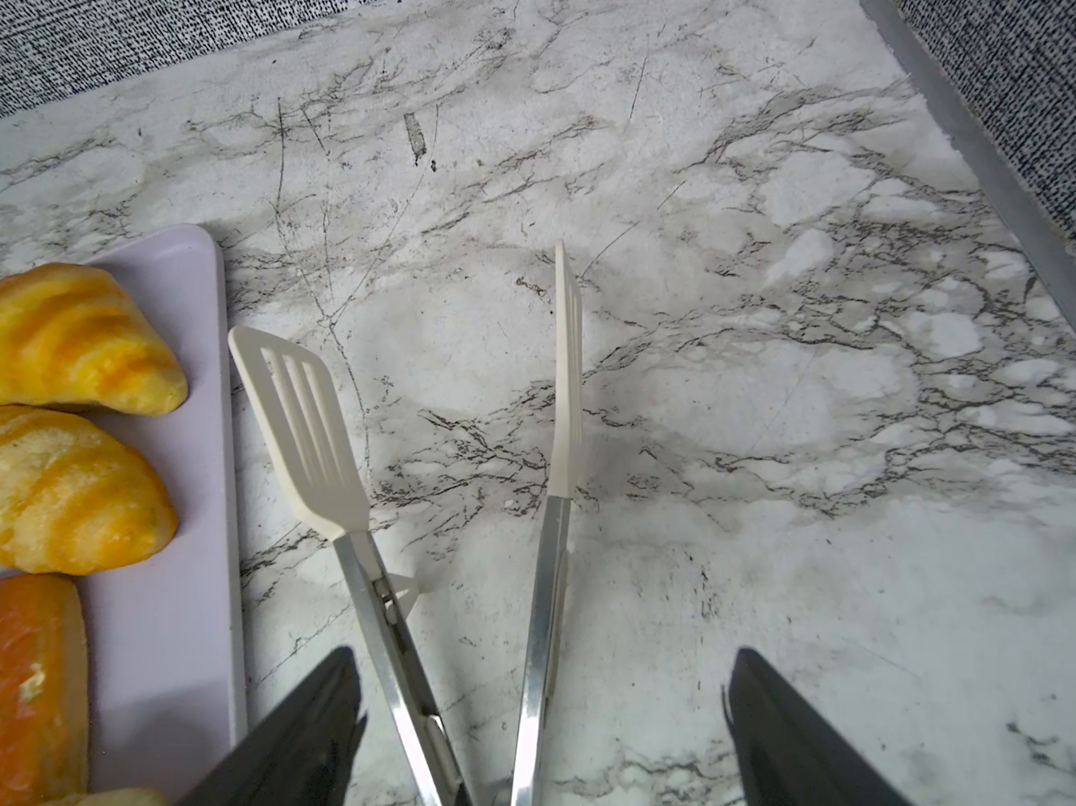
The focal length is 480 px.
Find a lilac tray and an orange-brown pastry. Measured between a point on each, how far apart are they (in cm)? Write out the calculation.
Lilac tray: at (164, 607), depth ≈ 22.4 cm
Orange-brown pastry: at (55, 342), depth ≈ 23.9 cm
Difference in the image plane ≈ 13.6 cm
Depth difference = 23.9 − 22.4 = 1.5 cm
Distance = √(difference in the image plane² + depth difference²) = √(13.6² + 1.5²) = 13.7 cm
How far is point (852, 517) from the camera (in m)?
0.20
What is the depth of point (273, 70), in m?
0.36
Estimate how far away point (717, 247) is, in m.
0.25
